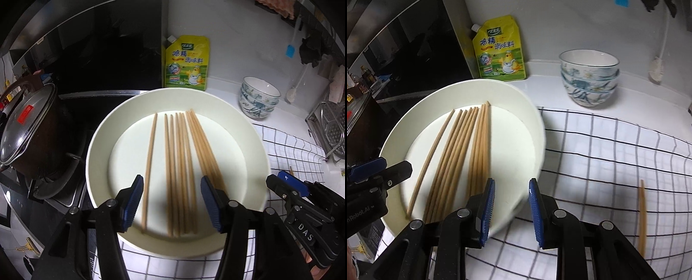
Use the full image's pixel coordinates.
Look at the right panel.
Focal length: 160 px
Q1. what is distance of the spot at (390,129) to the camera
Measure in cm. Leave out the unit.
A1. 30.4

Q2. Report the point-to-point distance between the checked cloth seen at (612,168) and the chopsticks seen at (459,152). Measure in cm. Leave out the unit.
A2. 25.4

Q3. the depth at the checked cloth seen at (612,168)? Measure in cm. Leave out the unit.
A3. 21.9

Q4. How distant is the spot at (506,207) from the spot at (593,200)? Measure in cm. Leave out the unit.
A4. 12.5

